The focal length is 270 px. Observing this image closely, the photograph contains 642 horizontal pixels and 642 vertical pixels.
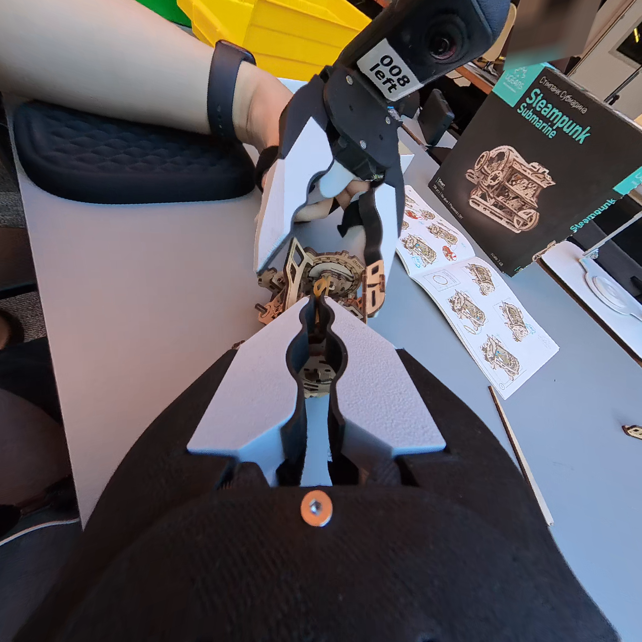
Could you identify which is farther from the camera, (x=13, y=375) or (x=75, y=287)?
(x=13, y=375)

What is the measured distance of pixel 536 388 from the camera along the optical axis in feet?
0.90

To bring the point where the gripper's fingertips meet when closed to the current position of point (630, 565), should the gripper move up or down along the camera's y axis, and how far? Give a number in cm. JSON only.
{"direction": "down", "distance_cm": 20.0}

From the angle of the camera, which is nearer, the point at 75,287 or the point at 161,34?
the point at 75,287

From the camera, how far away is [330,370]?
146 mm

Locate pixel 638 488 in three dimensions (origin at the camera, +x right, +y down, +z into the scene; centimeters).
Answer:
(29.5, 15.6, 25.0)

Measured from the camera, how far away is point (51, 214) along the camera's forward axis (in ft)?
0.65

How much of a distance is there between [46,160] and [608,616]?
0.51 m

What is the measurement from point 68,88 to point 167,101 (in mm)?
72

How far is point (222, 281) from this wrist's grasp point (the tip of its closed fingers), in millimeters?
102

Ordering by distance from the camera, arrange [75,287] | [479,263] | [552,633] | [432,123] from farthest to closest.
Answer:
[432,123], [479,263], [75,287], [552,633]

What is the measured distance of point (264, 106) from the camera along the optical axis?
0.23m

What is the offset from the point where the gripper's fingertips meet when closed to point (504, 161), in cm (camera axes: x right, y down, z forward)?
(23.5, -19.1, 19.0)

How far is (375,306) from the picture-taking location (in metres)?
0.16

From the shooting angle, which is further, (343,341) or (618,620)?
(618,620)

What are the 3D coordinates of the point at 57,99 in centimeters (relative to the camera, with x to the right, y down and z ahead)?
(-21.6, -18.1, 22.0)

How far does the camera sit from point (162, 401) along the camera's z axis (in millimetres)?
159

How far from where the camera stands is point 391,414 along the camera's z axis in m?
0.07

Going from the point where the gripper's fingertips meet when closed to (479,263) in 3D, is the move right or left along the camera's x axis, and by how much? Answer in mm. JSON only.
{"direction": "right", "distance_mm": 211}

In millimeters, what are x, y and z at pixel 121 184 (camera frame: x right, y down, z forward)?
(-159, -109, 214)

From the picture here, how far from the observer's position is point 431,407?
0.244ft

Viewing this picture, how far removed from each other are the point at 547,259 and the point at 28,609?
0.64 m

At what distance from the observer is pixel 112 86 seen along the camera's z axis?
0.21 meters

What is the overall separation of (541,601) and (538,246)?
0.40 m

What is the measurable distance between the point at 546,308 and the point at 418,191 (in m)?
0.25

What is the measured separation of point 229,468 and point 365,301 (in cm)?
12.2

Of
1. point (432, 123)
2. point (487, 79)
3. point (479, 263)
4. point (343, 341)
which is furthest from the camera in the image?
point (487, 79)
